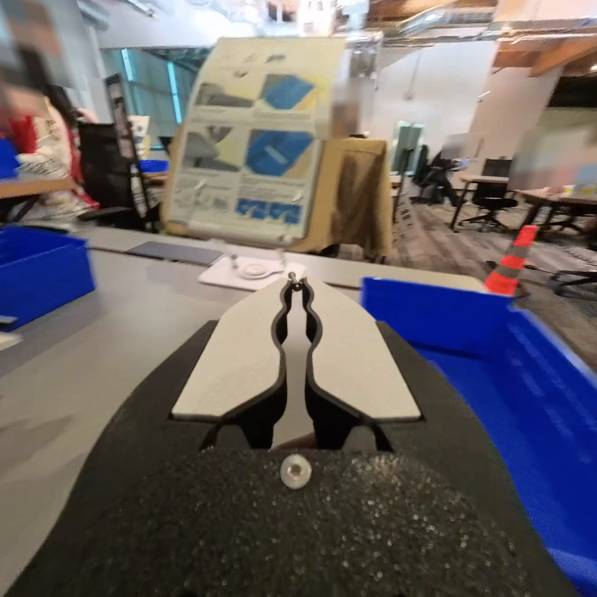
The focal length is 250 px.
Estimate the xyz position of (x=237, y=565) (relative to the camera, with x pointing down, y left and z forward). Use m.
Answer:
(0.041, 0.009, 0.038)

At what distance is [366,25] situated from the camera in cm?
402.7

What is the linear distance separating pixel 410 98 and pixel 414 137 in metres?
4.392

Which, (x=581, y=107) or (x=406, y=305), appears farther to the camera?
(x=581, y=107)

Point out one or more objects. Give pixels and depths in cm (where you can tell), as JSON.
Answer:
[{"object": "grey table", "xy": [97, 339], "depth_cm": 39.0}, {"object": "thin metal screw", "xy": [293, 280]}, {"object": "blue bin", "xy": [484, 339], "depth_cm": 38.7}, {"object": "instruction board", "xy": [252, 145], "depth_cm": 47.3}]

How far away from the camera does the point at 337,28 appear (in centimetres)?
391.4

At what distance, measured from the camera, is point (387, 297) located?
39.6 cm

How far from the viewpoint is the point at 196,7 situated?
12.786 ft

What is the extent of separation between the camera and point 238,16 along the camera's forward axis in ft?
12.851

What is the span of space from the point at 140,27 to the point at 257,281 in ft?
21.339

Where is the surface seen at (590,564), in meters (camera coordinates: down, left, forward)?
(0.168, -0.184, 0.158)

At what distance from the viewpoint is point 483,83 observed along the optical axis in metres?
4.463

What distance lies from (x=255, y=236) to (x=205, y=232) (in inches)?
4.00

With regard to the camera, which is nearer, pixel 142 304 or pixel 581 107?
pixel 142 304

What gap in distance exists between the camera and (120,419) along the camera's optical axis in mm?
62

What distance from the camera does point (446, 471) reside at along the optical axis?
2.08 inches

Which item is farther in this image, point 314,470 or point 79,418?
point 79,418

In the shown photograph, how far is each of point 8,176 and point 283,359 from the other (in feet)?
3.885
